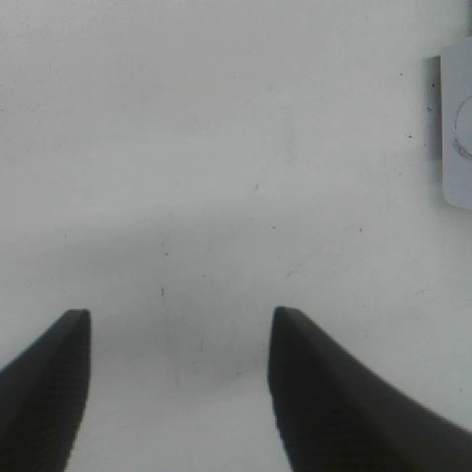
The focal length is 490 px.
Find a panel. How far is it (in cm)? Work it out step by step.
Pixel: (468, 128)
Edge pixels: (469, 38), (469, 207)
Apparent span = 207 − 38 = 169 px
Real span ≈ 9.3 cm
Depth = focal length × real span / apparent span = 490 × 9.3 / 169 = 27.0 cm
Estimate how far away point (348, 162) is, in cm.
30.1
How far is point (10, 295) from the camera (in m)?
0.26
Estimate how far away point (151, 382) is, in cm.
29.1
